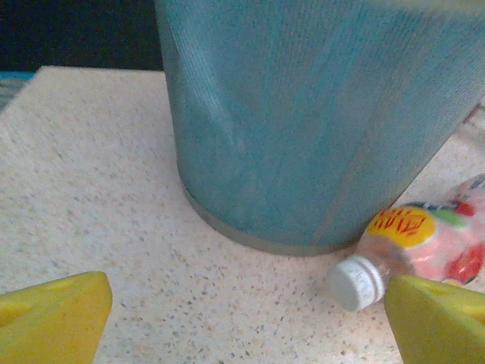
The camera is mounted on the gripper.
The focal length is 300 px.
whats the distance to the bin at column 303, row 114 from the gripper fingers 9.1cm.
